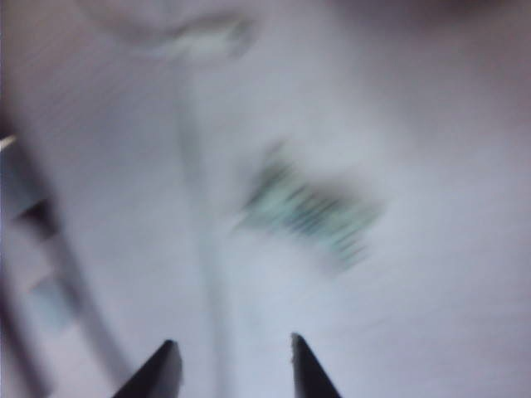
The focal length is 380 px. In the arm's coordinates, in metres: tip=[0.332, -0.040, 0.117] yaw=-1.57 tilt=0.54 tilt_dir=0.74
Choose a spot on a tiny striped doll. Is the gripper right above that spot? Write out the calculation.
Tiny striped doll: pixel (309, 215)
Spot straight below the gripper: (324, 262)
Offset right in the picture ≈ -0.007 m
Offset up in the picture ≈ 0.022 m
Picture right, in the arm's axes = (cos(yaw), sin(yaw)) = (cos(-1.57), sin(-1.57)) = (0.001, -1.000)
Picture up, in the arm's axes = (-sin(yaw), cos(yaw)) = (1.000, 0.001)
Move = offset right * picture right + offset up * picture up = -0.007 * (0.001, -1.000) + 0.022 * (1.000, 0.001) = (0.022, 0.007) m
New position = tip + move = (0.332, -0.040) + (0.022, 0.007) = (0.354, -0.033) m
Distance to move = sqrt(0.022^2 + 0.007^2) = 0.023 m
Lined up (within 0.02 m)? 0.023 >= 0.02, so no
